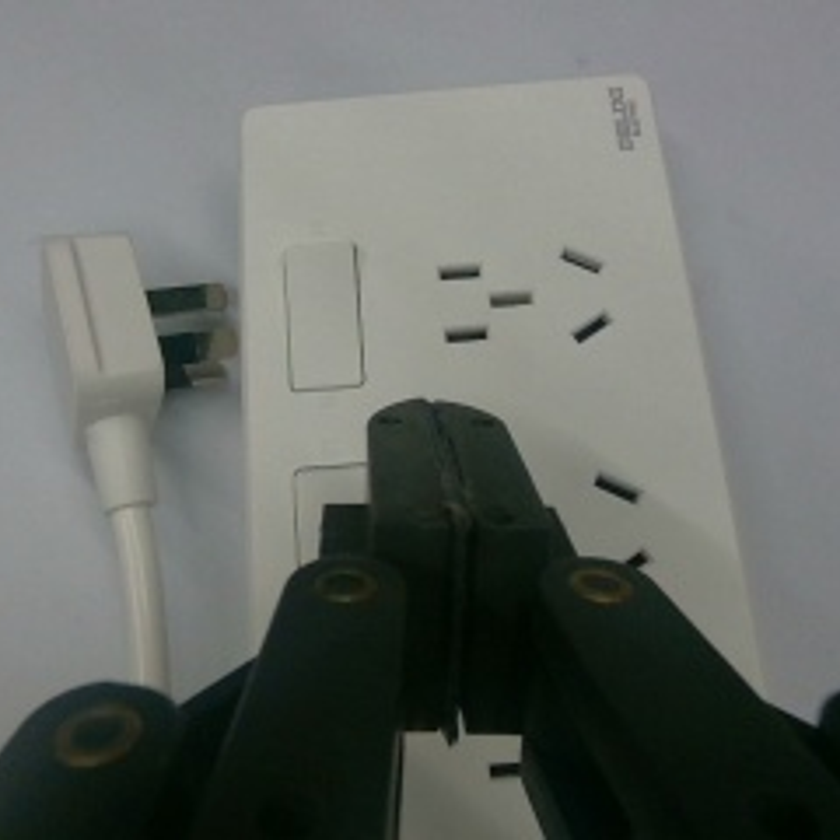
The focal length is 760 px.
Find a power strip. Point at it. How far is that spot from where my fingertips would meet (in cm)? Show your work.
Where the fingertips would meet: pixel (422, 463), depth ~ 11.2 cm
Power strip: pixel (463, 260), depth ~ 14.7 cm
Ahead = object depth - fingertip depth = 14.7 - 11.2 = 3.5 cm
Right of the fingertips ~ 1.1 cm
Down from the fingertips ~ -3.7 cm
Straight-line distance = sqrt(ahead**2 + right**2 + down**2) = sqrt(3.5**2 + 1.1**2 + (-3.7)**2) = 5.2 cm
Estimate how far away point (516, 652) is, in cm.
7.0
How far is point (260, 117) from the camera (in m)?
0.16
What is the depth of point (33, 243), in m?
0.18
